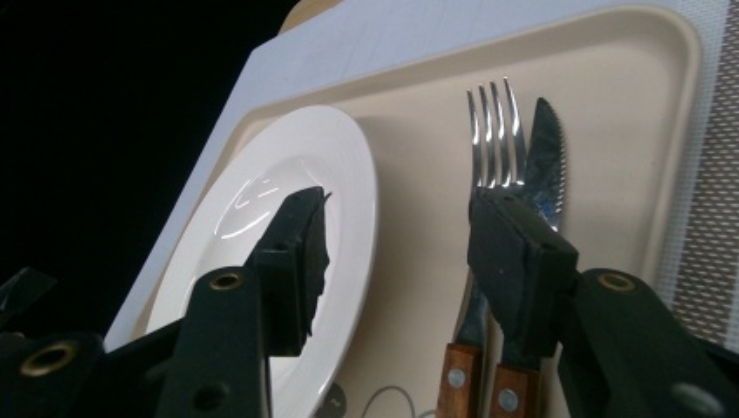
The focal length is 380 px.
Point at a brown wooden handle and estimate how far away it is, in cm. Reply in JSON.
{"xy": [462, 392], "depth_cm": 11.9}
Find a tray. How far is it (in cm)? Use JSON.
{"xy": [609, 63], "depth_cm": 14.0}
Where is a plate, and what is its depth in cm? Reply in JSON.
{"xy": [309, 152], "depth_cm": 21.6}
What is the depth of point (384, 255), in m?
0.18
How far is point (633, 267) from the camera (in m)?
0.11
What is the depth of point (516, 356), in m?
0.12
